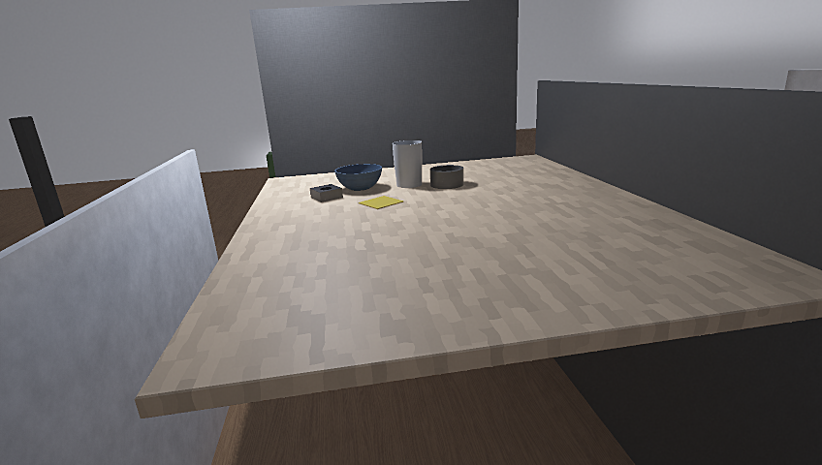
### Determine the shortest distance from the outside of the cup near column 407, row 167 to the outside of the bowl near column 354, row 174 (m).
0.036

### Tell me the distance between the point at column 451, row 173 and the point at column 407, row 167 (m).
0.125

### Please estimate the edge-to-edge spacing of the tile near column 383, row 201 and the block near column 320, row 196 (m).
0.084

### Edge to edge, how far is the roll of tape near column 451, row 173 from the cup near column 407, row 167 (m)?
0.023

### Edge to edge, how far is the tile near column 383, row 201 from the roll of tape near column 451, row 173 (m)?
0.146

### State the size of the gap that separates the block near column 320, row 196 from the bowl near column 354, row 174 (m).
0.023

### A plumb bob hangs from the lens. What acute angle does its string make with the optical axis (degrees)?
70

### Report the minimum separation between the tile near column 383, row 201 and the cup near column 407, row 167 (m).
0.098

